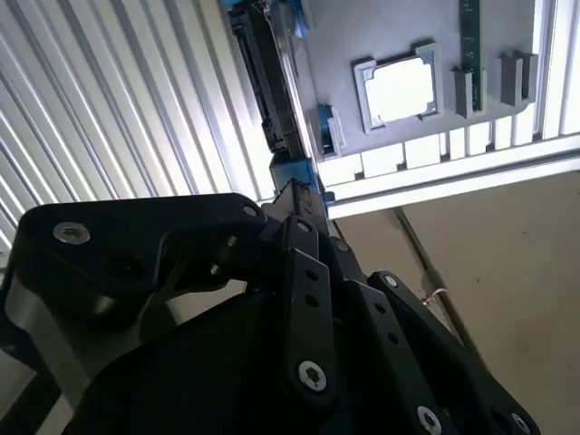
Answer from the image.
- Tell me the distance between the camera and the spot at pixel [241, 331].
- 77 mm
- Which of the spot at pixel [300, 314] and the spot at pixel [368, 227] is at the greater distance from the camera?
- the spot at pixel [368, 227]
- From the camera's point of view, is the spot at pixel [539, 14] or the spot at pixel [207, 222] farther away?
- the spot at pixel [539, 14]
- For this image, determine the depth of the spot at pixel [362, 293].
- 97 mm
